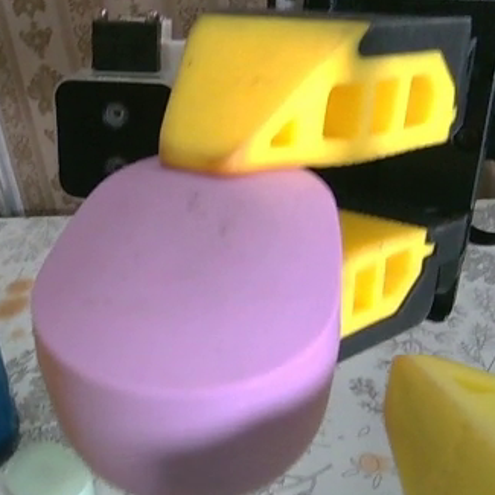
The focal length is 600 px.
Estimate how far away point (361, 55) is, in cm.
10.4
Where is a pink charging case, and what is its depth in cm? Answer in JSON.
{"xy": [185, 294], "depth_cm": 6.9}
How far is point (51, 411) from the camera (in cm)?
43.5
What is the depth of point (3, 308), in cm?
59.0
